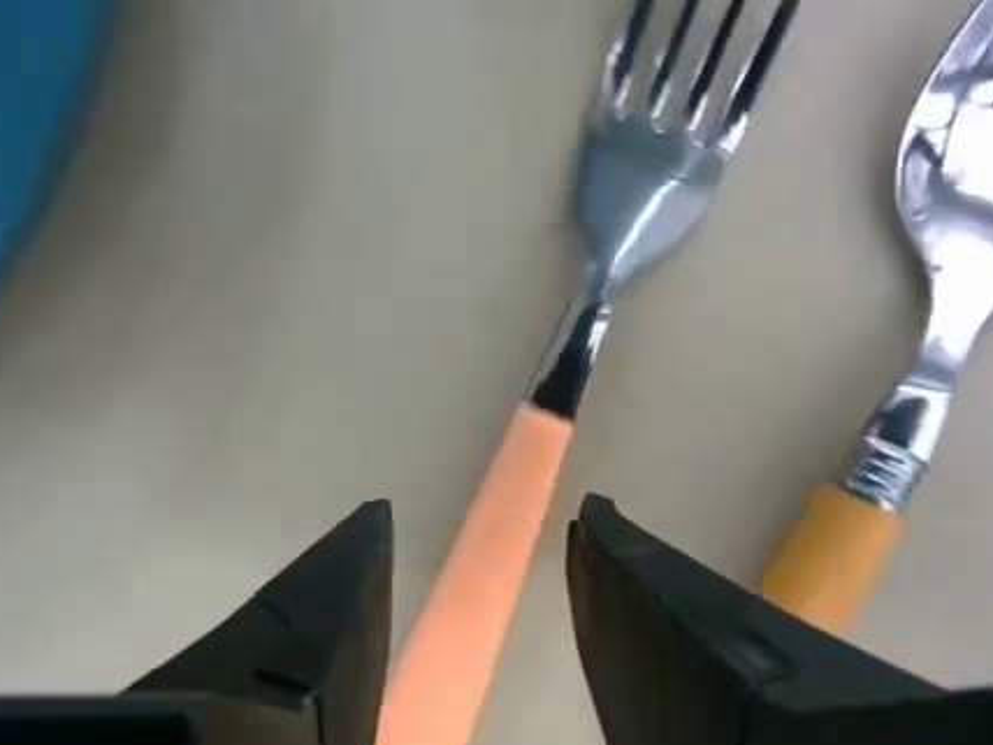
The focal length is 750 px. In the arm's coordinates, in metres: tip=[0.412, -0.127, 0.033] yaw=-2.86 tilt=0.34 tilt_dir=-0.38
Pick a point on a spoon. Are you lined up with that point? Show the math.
Spoon: at (987, 189)
Spot straight below the gripper: (521, 511)
Offset right in the image ≈ 0.066 m
Offset up in the image ≈ 0.053 m
Image right, in the arm's axes = (cos(yaw), sin(yaw)) = (cos(-2.86), sin(-2.86)) = (-0.961, -0.278)
Image up, in the arm's axes = (-sin(yaw), cos(yaw)) = (0.278, -0.961)
Move = offset right * image right + offset up * image up = 0.066 * (-0.961, -0.278) + 0.053 * (0.278, -0.961) = (-0.049, -0.069) m
Target = tip + move = (0.412, -0.127) + (-0.049, -0.069) = (0.363, -0.196) m
Length of the move = sqrt((-0.049)^2 + (-0.069)^2) = 0.085 m
Lined up (within 0.02 m)? 0.085 >= 0.02, so no
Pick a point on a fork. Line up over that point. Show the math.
Fork: at (581, 349)
Spot straight below the gripper: (521, 511)
Offset right in the image ≈ 0.009 m
Offset up in the image ≈ 0.028 m
Image right, in the arm's axes = (cos(yaw), sin(yaw)) = (cos(-2.86), sin(-2.86)) = (-0.961, -0.278)
Image up, in the arm's axes = (-sin(yaw), cos(yaw)) = (0.278, -0.961)
Move = offset right * image right + offset up * image up = 0.009 * (-0.961, -0.278) + 0.028 * (0.278, -0.961) = (-0.001, -0.029) m
Target = tip + move = (0.412, -0.127) + (-0.001, -0.029) = (0.411, -0.156) m
Length of the move = sqrt((-0.001)^2 + (-0.029)^2) = 0.029 m
Lined up already (within 0.02 m)? 0.029 >= 0.02, so no
